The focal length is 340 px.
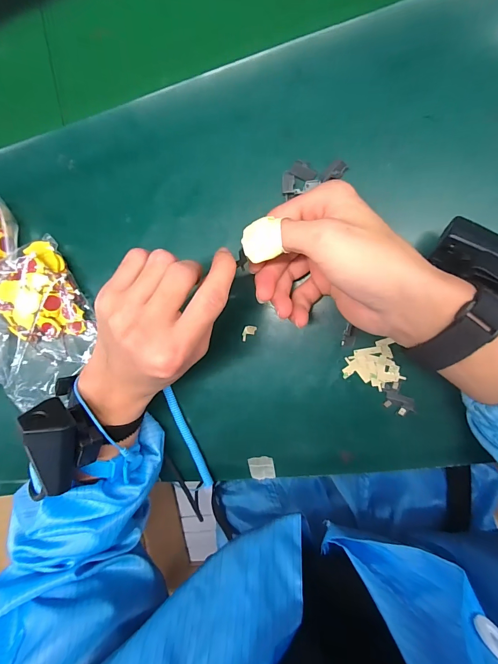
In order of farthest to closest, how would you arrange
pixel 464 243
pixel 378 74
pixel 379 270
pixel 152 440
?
1. pixel 152 440
2. pixel 378 74
3. pixel 464 243
4. pixel 379 270

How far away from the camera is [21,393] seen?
331 mm

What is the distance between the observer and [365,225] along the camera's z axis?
0.199 meters

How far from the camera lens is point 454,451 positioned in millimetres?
274

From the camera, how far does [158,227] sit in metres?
0.315

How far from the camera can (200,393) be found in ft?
1.057

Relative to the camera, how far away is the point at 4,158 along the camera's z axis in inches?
12.98

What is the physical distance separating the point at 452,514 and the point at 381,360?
0.702 feet

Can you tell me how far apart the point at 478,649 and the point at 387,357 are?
0.176 m

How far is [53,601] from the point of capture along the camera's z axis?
0.957 feet

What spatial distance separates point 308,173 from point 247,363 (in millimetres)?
168

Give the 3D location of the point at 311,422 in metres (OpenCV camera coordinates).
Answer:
(0.055, 0.079, 0.299)

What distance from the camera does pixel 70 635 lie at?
0.267m

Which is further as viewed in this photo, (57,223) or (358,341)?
(57,223)

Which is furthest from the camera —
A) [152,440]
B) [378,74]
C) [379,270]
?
[152,440]

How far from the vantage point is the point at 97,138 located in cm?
31.4

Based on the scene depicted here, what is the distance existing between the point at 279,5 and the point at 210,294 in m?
0.290

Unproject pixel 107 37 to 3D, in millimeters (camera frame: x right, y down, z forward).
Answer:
(-132, -273, 315)

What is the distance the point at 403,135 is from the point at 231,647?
1.289 ft

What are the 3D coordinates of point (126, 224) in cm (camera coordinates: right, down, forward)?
(-11.6, -10.2, 32.1)

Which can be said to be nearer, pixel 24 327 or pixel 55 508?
pixel 55 508

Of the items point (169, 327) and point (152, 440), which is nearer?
point (169, 327)

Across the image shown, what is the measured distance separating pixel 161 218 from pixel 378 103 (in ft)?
0.659
